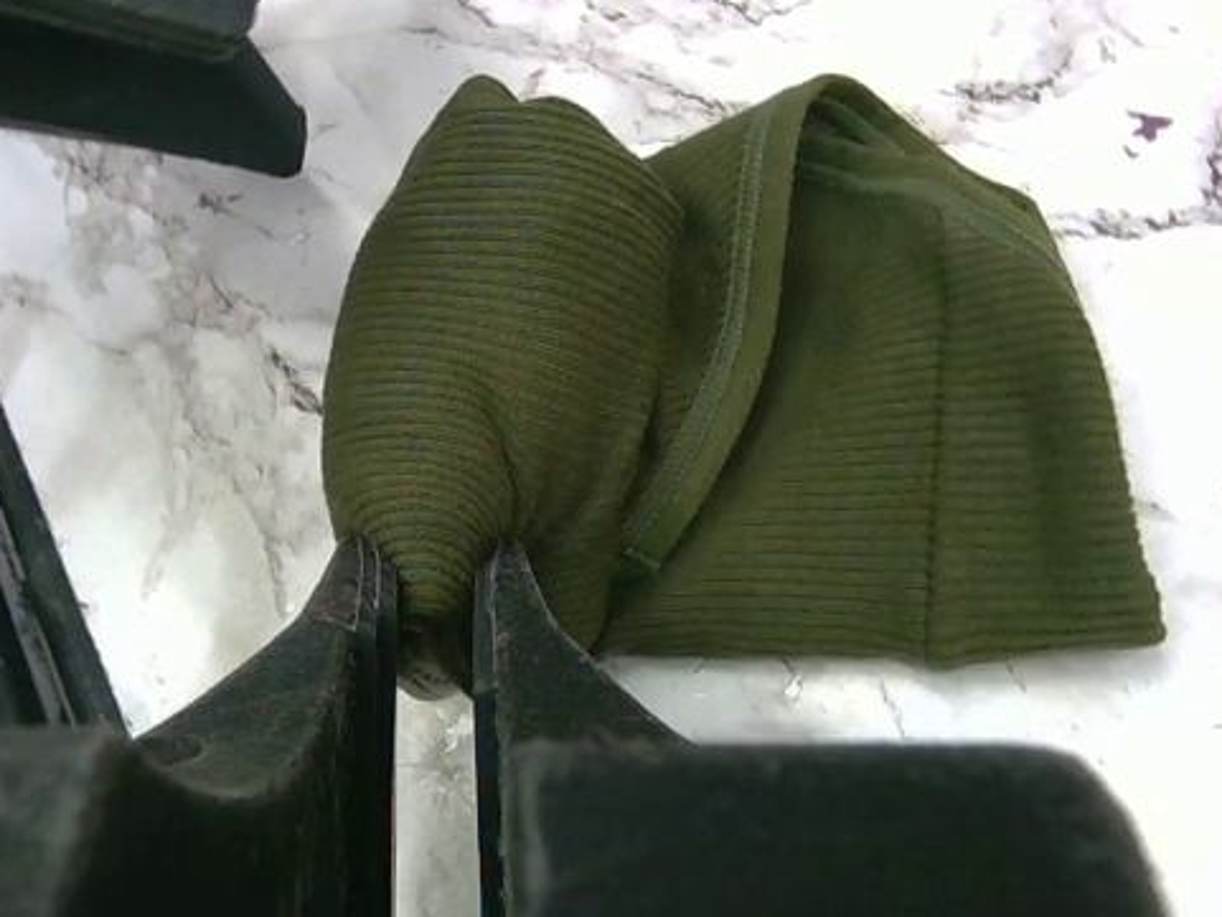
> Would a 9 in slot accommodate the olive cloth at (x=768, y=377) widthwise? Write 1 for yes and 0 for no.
1
